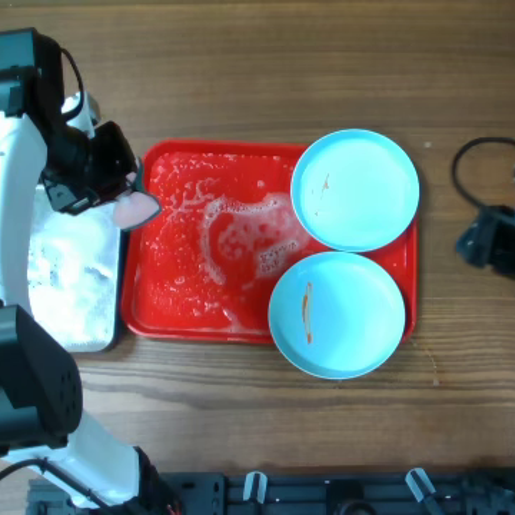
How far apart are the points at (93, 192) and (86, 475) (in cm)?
29.3
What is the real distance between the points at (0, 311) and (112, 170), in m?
0.304
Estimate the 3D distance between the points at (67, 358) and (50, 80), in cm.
28.7
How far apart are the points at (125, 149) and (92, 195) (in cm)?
6.2
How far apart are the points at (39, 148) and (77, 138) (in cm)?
11.7
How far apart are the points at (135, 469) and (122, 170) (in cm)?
31.5
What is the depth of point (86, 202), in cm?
71.5
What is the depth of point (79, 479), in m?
0.587
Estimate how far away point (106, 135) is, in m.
0.713
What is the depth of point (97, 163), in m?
0.687
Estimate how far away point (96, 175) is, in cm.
69.2
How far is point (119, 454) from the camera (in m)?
0.656
